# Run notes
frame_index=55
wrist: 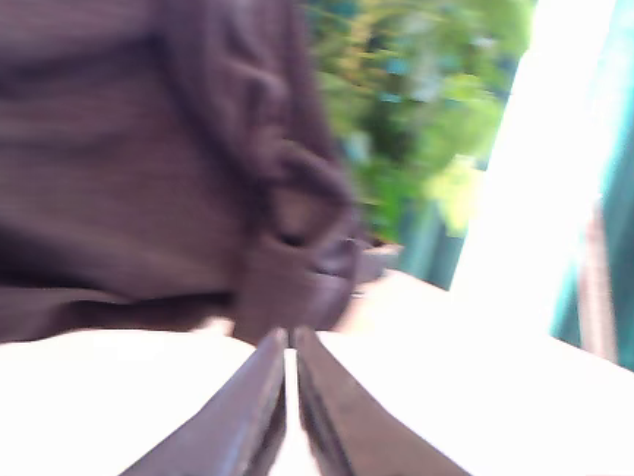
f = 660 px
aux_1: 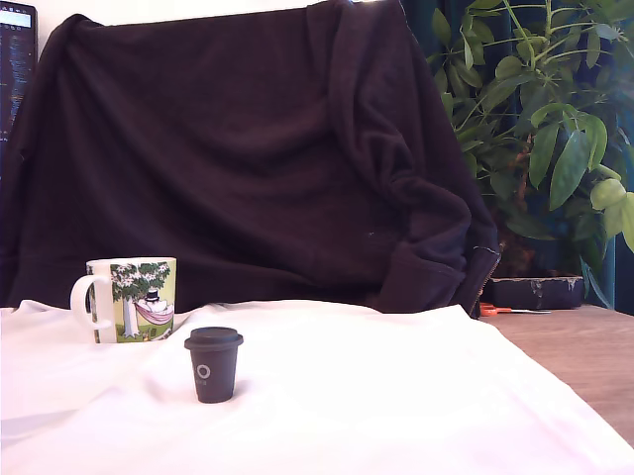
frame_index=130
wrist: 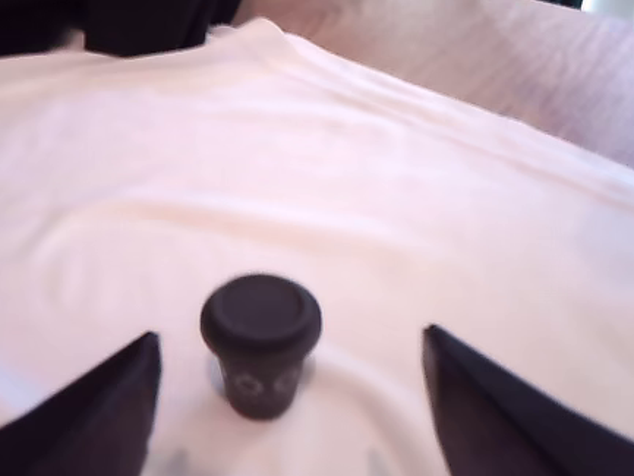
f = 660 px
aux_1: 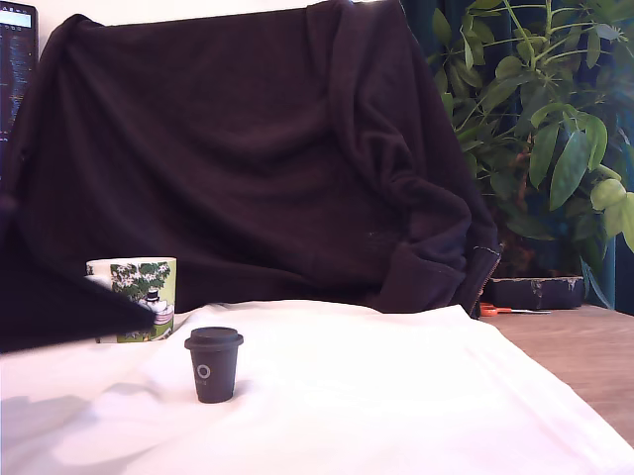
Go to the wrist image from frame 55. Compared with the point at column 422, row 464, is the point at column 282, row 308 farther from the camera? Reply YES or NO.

YES

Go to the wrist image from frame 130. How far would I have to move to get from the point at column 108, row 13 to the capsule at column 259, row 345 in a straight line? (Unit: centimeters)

33.4

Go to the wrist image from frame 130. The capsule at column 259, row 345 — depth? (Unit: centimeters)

20.0

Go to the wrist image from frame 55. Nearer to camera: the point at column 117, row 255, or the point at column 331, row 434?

point at column 331, row 434

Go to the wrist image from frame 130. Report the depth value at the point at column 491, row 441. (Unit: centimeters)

10.3

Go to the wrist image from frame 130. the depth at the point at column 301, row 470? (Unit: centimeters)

22.0

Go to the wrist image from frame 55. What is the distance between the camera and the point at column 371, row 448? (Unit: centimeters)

8.8

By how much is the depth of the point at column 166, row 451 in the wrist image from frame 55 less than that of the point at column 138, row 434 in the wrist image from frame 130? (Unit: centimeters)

3.1

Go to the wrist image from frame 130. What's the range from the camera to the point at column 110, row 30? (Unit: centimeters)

44.9

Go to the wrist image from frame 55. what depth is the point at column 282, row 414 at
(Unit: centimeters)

12.0

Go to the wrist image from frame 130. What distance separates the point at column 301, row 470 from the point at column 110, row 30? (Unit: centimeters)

34.7

